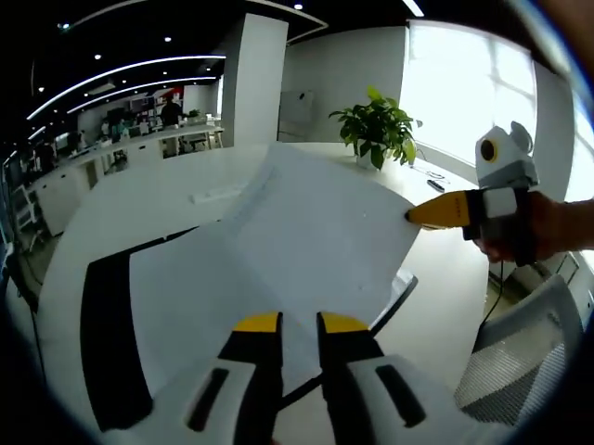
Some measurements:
- Identify the one closer to the camera: point (188,311) or point (332,107).
A. point (188,311) B. point (332,107)
- A
- please estimate depth for point (242,108)
A. 0.33 m B. 2.34 m C. 1.22 m D. 0.63 m
- B
- What's the camera depth reading for point (293,77)?
A. 5.01 m B. 2.90 m
- B
- Figure out whether point (304,113) or point (420,235) is nearer the camera.
A. point (304,113) B. point (420,235)
- B
- Could you estimate how far point (241,76) is from the camera?
A. 2.04 m B. 4.45 m
- A
- How far does point (188,311) sit from point (293,77)?
A. 15.69 m B. 3.90 m C. 7.82 m D. 1.94 m
- B
- What's the 3D distance point (304,113) to point (242,108)?
A. 1.10 m B. 0.52 m C. 2.33 m D. 0.24 m
- A
